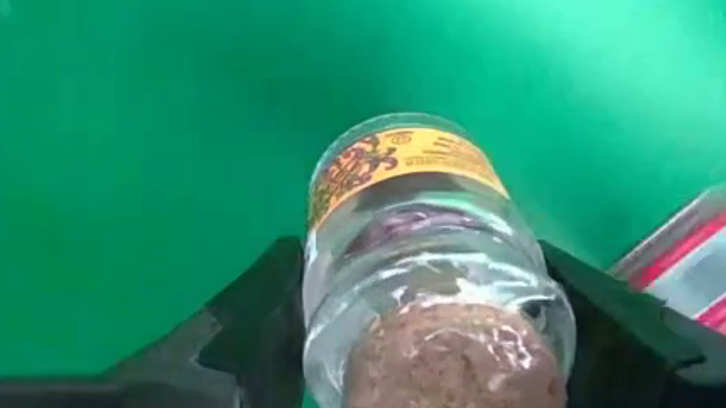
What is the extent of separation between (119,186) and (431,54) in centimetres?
9.6

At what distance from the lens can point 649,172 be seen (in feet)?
0.53

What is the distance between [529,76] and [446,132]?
54mm

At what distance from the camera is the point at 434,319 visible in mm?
67

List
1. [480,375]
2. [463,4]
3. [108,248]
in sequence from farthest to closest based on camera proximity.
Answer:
[108,248] → [463,4] → [480,375]

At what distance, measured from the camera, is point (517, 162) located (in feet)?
0.52

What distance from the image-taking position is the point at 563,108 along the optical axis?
6.01 inches

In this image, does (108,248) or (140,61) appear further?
(108,248)

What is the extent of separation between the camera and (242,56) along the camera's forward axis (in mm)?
143

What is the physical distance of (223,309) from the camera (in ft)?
0.25

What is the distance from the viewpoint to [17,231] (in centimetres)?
16.4

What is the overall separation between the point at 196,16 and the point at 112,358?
0.386 feet

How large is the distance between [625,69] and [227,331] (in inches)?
5.09

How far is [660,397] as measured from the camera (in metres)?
0.06

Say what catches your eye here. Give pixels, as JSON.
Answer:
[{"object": "small glass jar", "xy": [422, 275]}]

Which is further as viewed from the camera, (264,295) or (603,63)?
(603,63)

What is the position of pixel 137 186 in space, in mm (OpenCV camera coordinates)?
(-65, -5, 159)

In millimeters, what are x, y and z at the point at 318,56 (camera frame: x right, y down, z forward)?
(-12, -39, 144)
